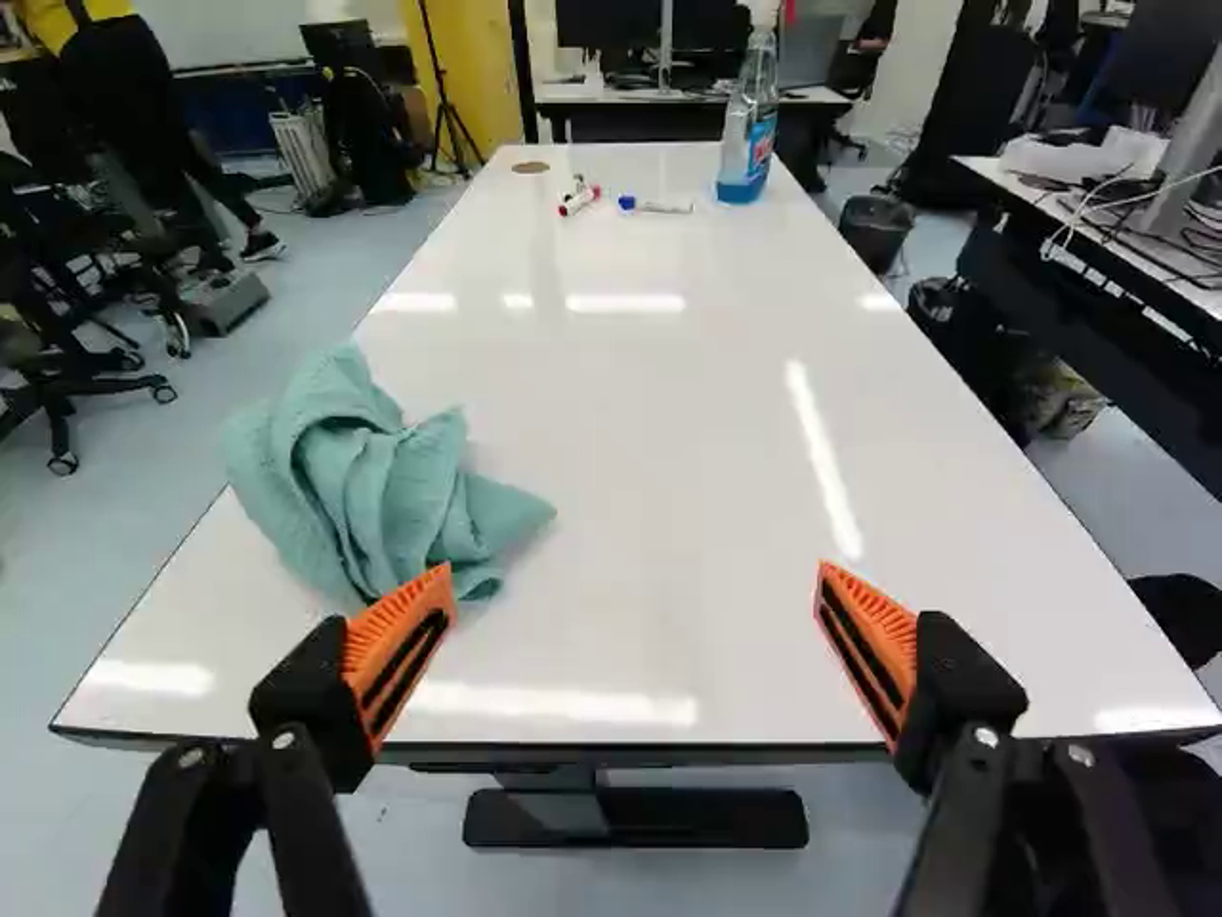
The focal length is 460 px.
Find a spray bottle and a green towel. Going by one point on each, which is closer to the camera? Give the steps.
Spray bottle: pixel (747, 136), depth ~ 68.9 cm
Green towel: pixel (363, 478), depth ~ 23.8 cm
Comparison: 23.8 < 68.9
Closer to the camera: green towel
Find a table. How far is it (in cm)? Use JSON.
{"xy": [632, 402], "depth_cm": 38.6}
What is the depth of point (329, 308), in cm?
213.3
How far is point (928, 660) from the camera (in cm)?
11.8
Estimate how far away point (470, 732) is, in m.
0.21
